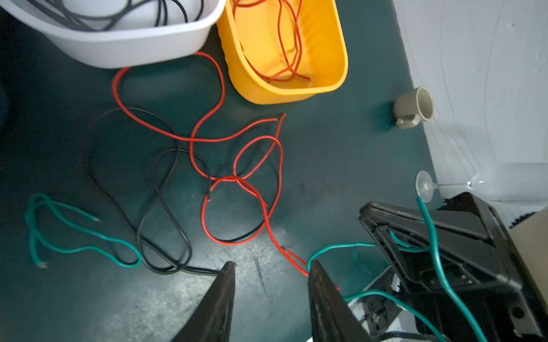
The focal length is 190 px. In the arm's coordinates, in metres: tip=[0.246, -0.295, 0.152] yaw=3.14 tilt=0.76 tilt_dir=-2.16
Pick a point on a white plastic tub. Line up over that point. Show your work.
White plastic tub: pixel (136, 46)
Going straight down, the gripper lands at: (209, 229)
Offset right in the image ~ -0.076 m
Offset up in the image ~ 0.155 m
Image right, in the arm's axes = (cos(yaw), sin(yaw)) = (cos(3.14), sin(3.14)) = (-1.000, 0.002)
Image up, in the arm's axes = (-sin(yaw), cos(yaw)) = (-0.002, -1.000)
Move = offset right * image right + offset up * image up = -0.076 * (-1.000, 0.002) + 0.155 * (-0.002, -1.000) = (0.076, -0.155) m
Target = tip + move = (0.246, -0.295) + (0.076, -0.155) = (0.322, -0.450) m
Length of the move = sqrt(0.076**2 + (-0.155)**2) = 0.173 m
Lined up before the move (within 0.02 m)? 0.173 >= 0.02, so no
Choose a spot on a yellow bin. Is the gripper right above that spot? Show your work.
Yellow bin: pixel (254, 30)
Going straight down, the gripper lands at: (209, 229)
Offset right in the image ~ 0.051 m
Offset up in the image ~ 0.253 m
Image right, in the arm's axes = (cos(yaw), sin(yaw)) = (cos(3.14), sin(3.14)) = (-1.000, 0.002)
Image up, in the arm's axes = (-sin(yaw), cos(yaw)) = (-0.002, -1.000)
Move = offset right * image right + offset up * image up = 0.051 * (-1.000, 0.002) + 0.253 * (-0.002, -1.000) = (-0.052, -0.253) m
Target = tip + move = (0.246, -0.295) + (-0.052, -0.253) = (0.194, -0.548) m
Length of the move = sqrt((-0.052)**2 + (-0.253)**2) = 0.258 m
Lined up (within 0.02 m)? 0.258 >= 0.02, so no
